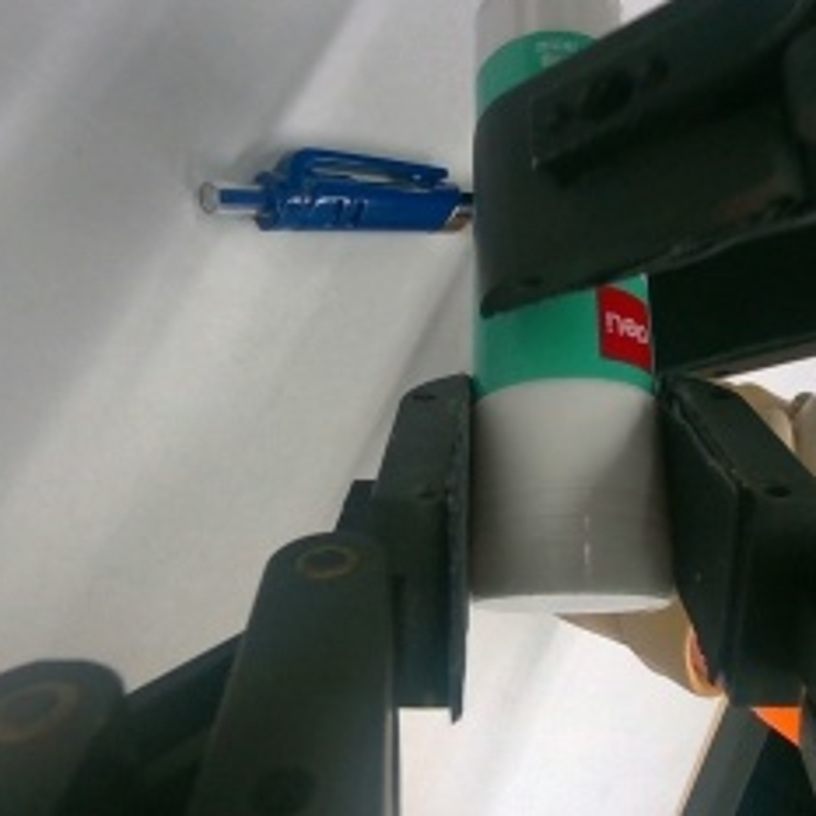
To grasp the blue pen, the gripper must open about 0.6 inches.
The distance between the lens and the blue pen is 5.8 inches.
